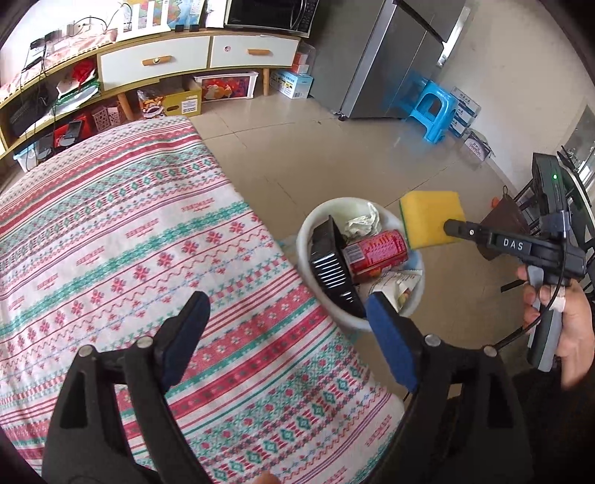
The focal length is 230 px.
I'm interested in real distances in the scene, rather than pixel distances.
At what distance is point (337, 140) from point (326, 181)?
1.122 ft

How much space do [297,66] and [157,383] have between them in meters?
1.439

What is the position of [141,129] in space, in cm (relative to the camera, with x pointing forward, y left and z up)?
(29.1, 24.0, 17.2)

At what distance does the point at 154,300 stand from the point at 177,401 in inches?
3.62

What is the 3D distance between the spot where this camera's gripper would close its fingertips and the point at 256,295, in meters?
0.085

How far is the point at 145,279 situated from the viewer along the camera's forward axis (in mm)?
182

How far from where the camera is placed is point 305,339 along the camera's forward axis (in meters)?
0.194

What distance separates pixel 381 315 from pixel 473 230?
0.175 metres

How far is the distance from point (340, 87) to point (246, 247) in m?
1.207

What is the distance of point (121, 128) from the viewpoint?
28.5cm

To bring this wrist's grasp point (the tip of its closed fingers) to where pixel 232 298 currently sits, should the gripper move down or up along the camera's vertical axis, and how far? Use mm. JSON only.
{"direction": "down", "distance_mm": 23}

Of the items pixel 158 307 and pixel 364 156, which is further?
pixel 364 156

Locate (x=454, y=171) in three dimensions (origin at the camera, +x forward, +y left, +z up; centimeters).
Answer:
(131.0, -122.9, 45.9)

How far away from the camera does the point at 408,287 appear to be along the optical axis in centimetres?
25.7

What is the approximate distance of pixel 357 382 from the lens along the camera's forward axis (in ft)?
0.575

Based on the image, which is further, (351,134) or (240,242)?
(351,134)

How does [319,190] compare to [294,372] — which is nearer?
[294,372]

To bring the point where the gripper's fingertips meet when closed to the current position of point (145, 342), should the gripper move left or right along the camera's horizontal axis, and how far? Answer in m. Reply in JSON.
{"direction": "left", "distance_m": 0.051}

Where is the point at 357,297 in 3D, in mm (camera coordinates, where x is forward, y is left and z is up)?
(239, -77, -70)

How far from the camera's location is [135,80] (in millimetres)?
612

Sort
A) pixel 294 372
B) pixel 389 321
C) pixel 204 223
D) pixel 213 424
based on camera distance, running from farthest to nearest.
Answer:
pixel 204 223 > pixel 294 372 > pixel 213 424 > pixel 389 321

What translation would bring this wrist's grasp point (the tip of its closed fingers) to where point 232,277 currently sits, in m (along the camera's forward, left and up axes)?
(0.079, 0.052, -0.006)

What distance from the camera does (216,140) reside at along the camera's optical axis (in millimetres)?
815

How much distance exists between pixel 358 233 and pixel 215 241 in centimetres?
18.3

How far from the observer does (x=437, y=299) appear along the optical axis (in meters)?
0.648

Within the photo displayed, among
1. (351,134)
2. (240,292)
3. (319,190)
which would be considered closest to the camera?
(240,292)

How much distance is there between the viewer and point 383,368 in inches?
19.01
